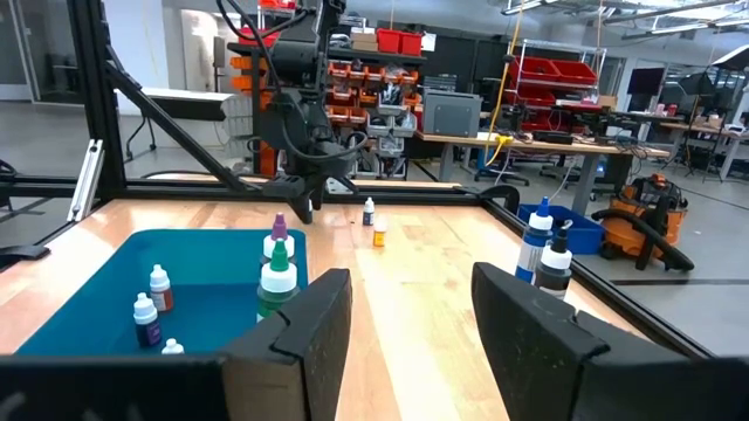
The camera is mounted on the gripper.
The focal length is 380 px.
So is the green cap seen at x=279, y=259 left of the fingers, or right of them?
Answer: left
pointing at the bottle seen at x=146, y=315: required horizontal and vertical move
Report lengths in mm.
Answer: 211 to the left, then 144 down
State whether the black cap seen at x=559, y=239 appears left or right of the gripper.
Answer: right
